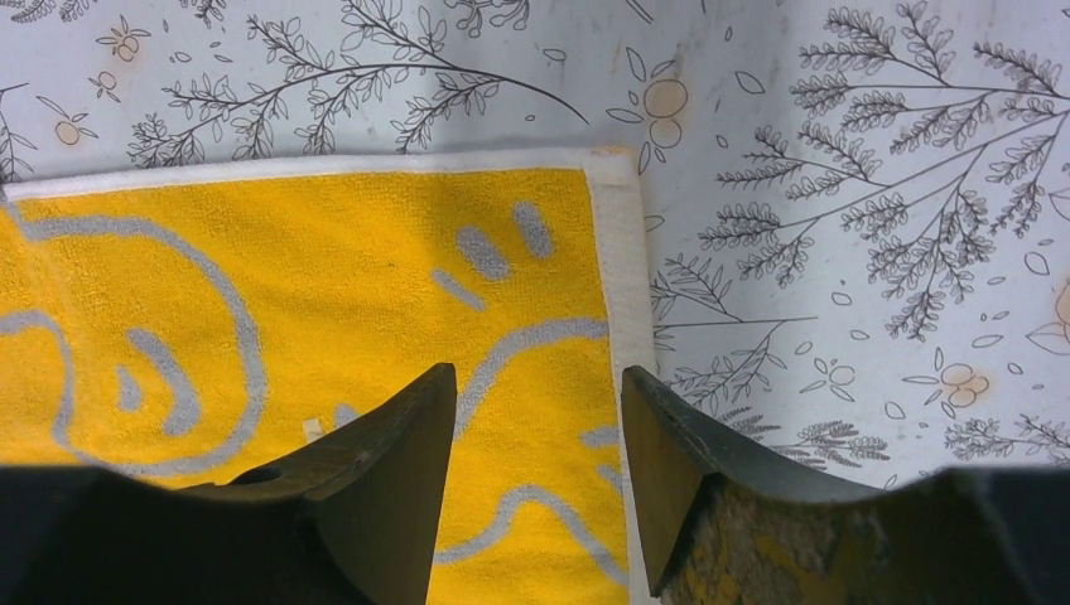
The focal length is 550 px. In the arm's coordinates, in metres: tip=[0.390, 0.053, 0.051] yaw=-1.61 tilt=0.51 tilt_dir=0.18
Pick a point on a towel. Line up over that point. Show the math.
Towel: pixel (239, 295)
Spot straight below the gripper: (554, 308)
Offset right in the picture: about -0.119 m
Offset up in the picture: about -0.001 m
Picture right, in the arm's axes = (cos(yaw), sin(yaw)) = (cos(-1.61), sin(-1.61)) = (-0.039, -0.999)
Picture up, in the arm's axes = (-sin(yaw), cos(yaw)) = (0.999, -0.039)
Move = offset right * picture right + offset up * picture up = -0.119 * (-0.039, -0.999) + (-0.001) * (0.999, -0.039) = (0.004, 0.119) m
Target = tip + move = (0.390, 0.053) + (0.004, 0.119) = (0.394, 0.172) m
Distance to move = sqrt(0.004^2 + 0.119^2) = 0.119 m
Lined up before moving (within 0.02 m)? 0.119 >= 0.02, so no
